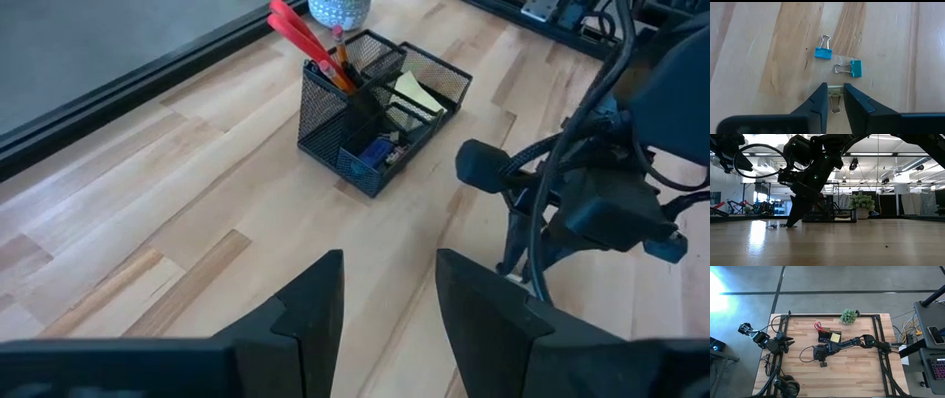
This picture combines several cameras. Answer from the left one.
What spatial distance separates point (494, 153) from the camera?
0.871 feet

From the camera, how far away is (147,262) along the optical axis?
288mm

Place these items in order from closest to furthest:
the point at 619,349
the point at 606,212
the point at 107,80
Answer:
the point at 619,349 < the point at 606,212 < the point at 107,80

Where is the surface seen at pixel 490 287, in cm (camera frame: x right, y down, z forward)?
(2.9, 1.9, 7.8)

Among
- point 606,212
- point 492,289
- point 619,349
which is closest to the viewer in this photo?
point 619,349

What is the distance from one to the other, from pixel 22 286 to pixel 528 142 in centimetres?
48.6

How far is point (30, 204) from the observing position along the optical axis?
30.7cm

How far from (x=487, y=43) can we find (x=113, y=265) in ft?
1.729

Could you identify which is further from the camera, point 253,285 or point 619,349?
point 253,285

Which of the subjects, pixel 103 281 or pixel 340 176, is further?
pixel 340 176

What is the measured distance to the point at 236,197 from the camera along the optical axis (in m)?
0.331

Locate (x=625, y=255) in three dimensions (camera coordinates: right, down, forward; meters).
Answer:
(0.250, 0.049, 0.332)

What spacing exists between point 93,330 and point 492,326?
294 mm

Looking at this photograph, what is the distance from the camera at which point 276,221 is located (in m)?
0.321

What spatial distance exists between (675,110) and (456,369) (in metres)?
0.208

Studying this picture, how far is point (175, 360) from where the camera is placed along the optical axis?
3.5cm

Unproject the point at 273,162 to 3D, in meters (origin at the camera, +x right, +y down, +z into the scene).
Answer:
(-0.083, -0.041, 0.359)

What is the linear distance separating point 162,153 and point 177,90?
3.77 inches

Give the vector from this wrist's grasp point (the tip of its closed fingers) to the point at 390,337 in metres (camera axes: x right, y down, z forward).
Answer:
(0.014, 0.084, 0.163)

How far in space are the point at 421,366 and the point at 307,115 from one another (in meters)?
0.242

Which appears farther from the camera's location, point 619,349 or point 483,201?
point 483,201

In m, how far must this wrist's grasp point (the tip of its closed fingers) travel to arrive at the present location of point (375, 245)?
0.207

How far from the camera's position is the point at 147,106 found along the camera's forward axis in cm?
38.5

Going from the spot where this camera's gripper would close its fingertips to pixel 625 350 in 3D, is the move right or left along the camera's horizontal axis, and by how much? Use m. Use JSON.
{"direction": "right", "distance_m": 0.020}

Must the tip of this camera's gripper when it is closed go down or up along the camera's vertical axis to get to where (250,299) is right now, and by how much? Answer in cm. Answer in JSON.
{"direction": "down", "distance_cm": 5.7}

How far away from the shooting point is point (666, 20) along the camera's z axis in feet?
0.562

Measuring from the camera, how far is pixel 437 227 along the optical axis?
331 millimetres
